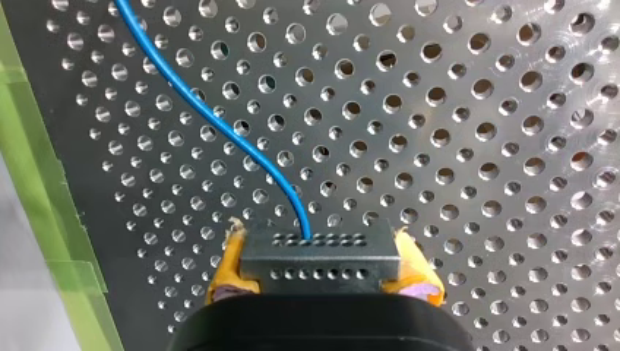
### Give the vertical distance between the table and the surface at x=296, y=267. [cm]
12.7

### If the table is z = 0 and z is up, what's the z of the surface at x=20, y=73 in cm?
0.0

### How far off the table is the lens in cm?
21.3

